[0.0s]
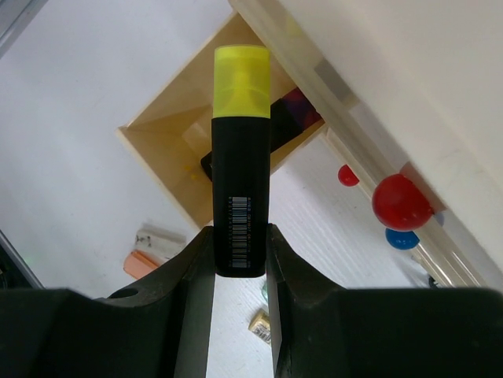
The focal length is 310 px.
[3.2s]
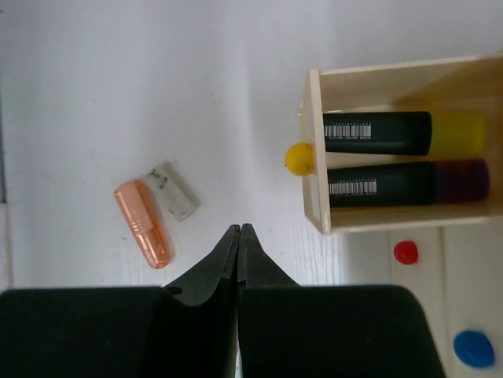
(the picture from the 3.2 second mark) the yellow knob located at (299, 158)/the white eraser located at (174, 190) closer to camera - The yellow knob
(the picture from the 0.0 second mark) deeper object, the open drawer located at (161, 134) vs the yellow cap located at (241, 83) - The open drawer
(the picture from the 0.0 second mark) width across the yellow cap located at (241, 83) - 2.5 cm
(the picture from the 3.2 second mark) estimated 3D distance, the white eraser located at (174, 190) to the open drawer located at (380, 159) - 17.7 cm
